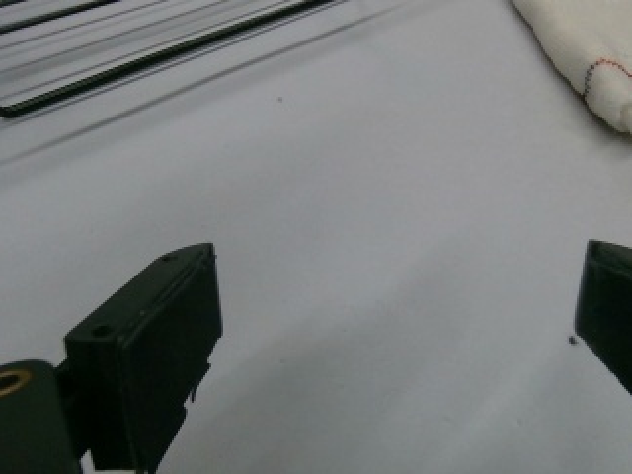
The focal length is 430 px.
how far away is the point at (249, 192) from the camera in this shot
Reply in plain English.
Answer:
The point at (249, 192) appears at a camera distance of 169 mm.
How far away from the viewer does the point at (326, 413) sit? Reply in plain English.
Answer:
The distance between the lens and the point at (326, 413) is 124 mm.
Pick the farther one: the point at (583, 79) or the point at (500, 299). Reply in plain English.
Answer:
From the camera's viewpoint, the farther of the point at (583, 79) and the point at (500, 299) is the point at (583, 79).
